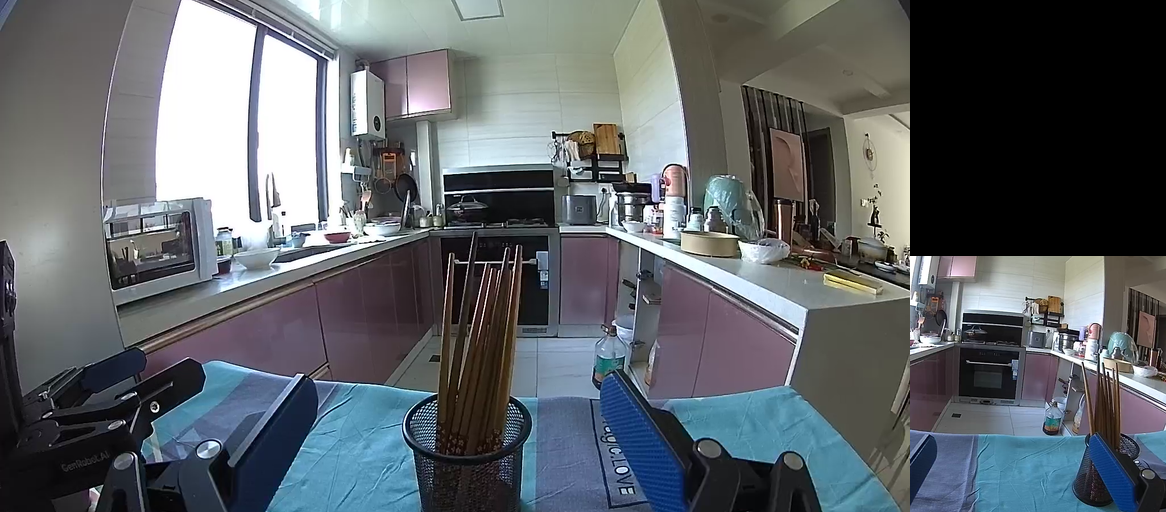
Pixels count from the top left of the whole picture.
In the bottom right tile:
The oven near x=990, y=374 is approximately 0.8m in width.
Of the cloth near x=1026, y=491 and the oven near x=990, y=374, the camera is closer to the cloth.
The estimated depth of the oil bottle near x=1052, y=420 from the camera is 1.7m.
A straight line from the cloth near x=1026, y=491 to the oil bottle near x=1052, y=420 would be 1.5m long.
